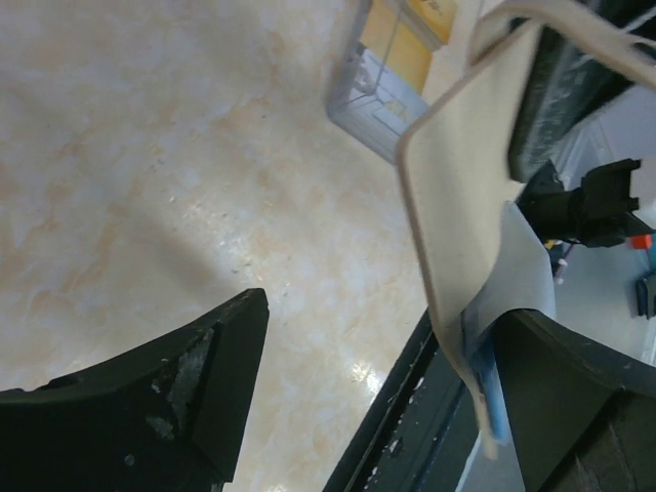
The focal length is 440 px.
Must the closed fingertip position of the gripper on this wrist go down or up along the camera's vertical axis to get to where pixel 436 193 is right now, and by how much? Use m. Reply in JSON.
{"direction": "up", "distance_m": 0.031}

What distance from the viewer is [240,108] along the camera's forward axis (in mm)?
336

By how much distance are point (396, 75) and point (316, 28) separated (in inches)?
3.14

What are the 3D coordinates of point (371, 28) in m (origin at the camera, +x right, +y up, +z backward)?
(0.041, 0.201, -0.404)

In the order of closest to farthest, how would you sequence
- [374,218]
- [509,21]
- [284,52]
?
[509,21] → [284,52] → [374,218]

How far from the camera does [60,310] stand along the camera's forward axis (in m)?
0.264

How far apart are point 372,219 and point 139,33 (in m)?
0.227

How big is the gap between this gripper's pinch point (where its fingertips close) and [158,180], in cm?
20.5

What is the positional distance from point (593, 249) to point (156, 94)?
679 mm

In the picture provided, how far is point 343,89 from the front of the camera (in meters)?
0.377

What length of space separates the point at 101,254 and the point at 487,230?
23.7 centimetres

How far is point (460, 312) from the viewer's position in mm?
123

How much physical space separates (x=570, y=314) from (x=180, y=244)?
56.8cm

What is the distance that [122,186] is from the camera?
28.7 centimetres

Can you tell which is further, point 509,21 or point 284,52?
point 284,52

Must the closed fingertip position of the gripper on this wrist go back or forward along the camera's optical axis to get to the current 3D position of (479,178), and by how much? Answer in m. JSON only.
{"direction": "back", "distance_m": 0.033}

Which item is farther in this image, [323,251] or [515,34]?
[323,251]

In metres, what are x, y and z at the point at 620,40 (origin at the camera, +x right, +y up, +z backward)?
(0.063, 0.045, -0.089)

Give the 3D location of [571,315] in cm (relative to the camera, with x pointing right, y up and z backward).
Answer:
(36.5, -10.4, -62.8)

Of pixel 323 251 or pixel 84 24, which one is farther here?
pixel 323 251

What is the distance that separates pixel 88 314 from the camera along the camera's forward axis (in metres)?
0.272

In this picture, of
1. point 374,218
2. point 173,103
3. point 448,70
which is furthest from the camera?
point 448,70

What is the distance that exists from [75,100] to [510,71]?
25.6 centimetres

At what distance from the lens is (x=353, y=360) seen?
15.25 inches

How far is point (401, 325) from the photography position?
42.4 cm

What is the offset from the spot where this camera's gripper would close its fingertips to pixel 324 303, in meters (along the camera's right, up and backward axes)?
(-0.018, -0.029, -0.224)

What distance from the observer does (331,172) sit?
0.383 m
